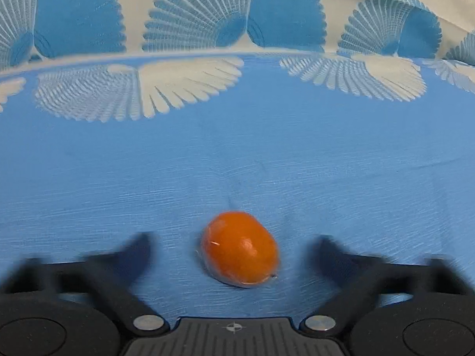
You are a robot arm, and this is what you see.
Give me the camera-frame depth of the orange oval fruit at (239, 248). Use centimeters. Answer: Approx. 12.8 cm
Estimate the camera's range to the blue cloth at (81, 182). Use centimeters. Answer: Approx. 18.1 cm
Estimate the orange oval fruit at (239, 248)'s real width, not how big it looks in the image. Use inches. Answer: Approx. 1.4 in
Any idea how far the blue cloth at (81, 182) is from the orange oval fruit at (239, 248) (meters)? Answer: Approx. 0.124 m
